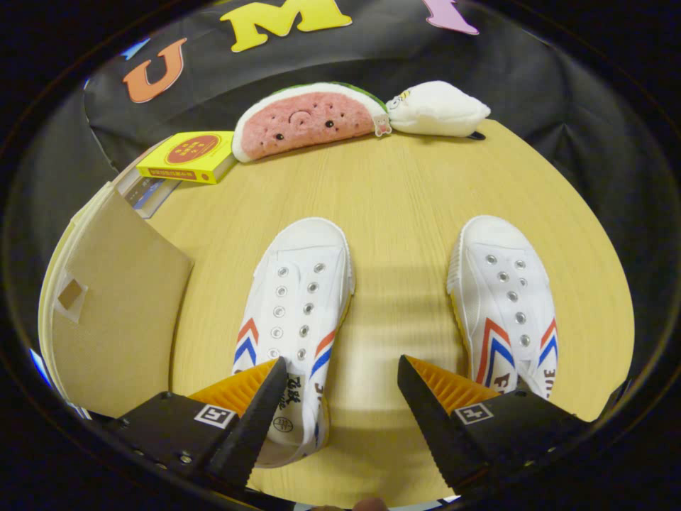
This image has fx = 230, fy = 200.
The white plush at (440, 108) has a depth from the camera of 28.0cm.
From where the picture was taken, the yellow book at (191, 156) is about 36.9cm away.
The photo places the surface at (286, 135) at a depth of 34.8cm.
